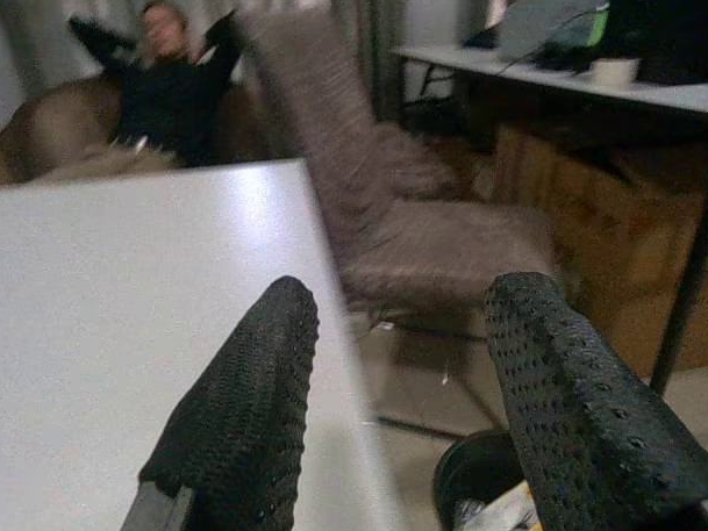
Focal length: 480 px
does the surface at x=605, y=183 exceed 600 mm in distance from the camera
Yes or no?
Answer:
Yes
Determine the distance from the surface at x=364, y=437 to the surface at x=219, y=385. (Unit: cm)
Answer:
Approx. 16.4 cm
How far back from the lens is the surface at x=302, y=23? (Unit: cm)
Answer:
Approx. 90.5 cm
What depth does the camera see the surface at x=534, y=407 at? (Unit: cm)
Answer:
Approx. 7.6 cm
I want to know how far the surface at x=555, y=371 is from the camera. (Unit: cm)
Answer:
Approx. 6.8 cm
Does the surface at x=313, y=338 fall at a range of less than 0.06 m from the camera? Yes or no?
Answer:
No
